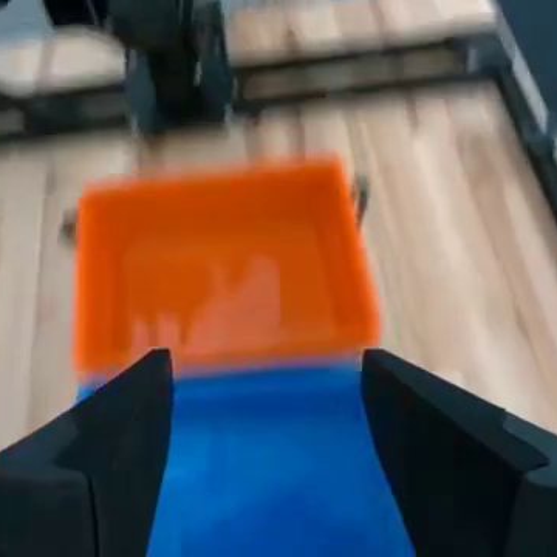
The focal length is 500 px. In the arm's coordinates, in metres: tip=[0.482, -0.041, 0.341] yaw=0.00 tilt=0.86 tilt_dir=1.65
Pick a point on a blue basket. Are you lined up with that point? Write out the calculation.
Blue basket: pixel (246, 466)
Where the gripper would land if lowered vertically: (278, 479)
Error right in the picture ~ -0.017 m
Error up in the picture ~ 0.007 m
Picture right, in the arm's axes = (cos(yaw), sin(yaw)) = (cos(0.00), sin(0.00)) = (1.000, 0.000)
Picture up, in the arm's axes = (-sin(yaw), cos(yaw)) = (0.000, 1.000)
Move = error right * picture right + error up * picture up = -0.017 * (1.000, 0.000) + 0.007 * (0.000, 1.000) = (-0.017, 0.007) m
Target = tip + move = (0.482, -0.041) + (-0.017, 0.007) = (0.465, -0.034) m
Length of the move = sqrt((-0.017)**2 + 0.007**2) = 0.018 m
Lined up (within 0.02 m)? 0.018 < 0.02, so yes
